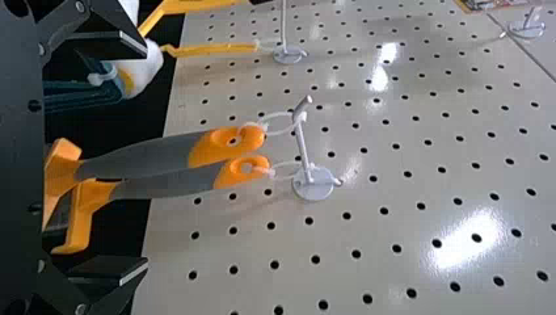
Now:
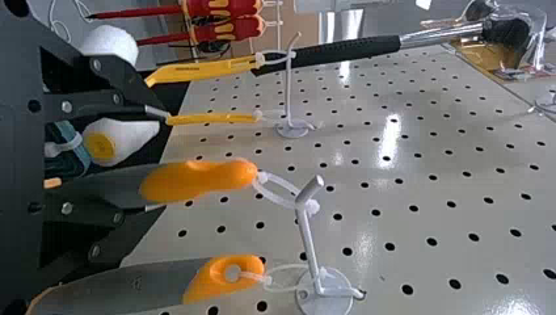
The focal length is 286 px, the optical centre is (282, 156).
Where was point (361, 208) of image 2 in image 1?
[344, 122]
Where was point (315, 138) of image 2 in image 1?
[307, 64]
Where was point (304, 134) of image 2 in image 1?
[298, 60]
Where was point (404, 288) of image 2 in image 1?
[371, 177]
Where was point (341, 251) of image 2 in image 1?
[327, 154]
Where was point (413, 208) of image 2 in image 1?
[385, 121]
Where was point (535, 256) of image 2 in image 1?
[469, 154]
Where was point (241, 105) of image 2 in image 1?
[239, 32]
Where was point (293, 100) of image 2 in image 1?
[287, 27]
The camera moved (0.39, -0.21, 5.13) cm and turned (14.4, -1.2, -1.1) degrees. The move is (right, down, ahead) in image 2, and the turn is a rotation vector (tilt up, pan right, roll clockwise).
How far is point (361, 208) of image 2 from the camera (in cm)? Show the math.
In image 1: (344, 122)
Lens distortion: small
Corrected for the turn = (344, 122) rotated by (-14.4, 1.2, 1.1) degrees = (350, 196)
Parallax in y = 196 - 208 = -12 px
Pixels from centre = 196 - 156 = 40 px
Depth = (focal length × move down - pixels from centre × move ahead) / parallax = (286 × (-0.21) - 40 × 5.13) / (-12) = (-60.06 - 205.2) / (-12) = -265.26 / (-12) = 22.1 cm
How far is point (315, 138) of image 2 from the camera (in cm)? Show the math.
In image 1: (307, 64)
Lens distortion: small
Corrected for the turn = (307, 64) rotated by (-14.4, 1.2, 1.1) degrees = (313, 139)
Parallax in x = 313 - 315 = -2 px, too small to triangulate
Estimated depth ≈ 28.5 cm
